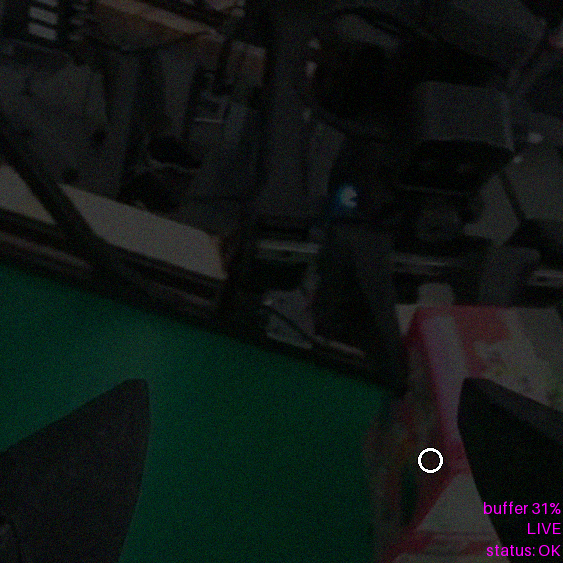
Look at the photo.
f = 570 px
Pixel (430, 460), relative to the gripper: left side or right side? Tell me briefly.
Right, as far as I can tell.
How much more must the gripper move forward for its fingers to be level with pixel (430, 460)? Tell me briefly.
Roughly 90 millimetres ahead of the tips.
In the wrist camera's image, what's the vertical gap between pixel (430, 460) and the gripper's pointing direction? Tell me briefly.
A correction of 74 millimetres down.
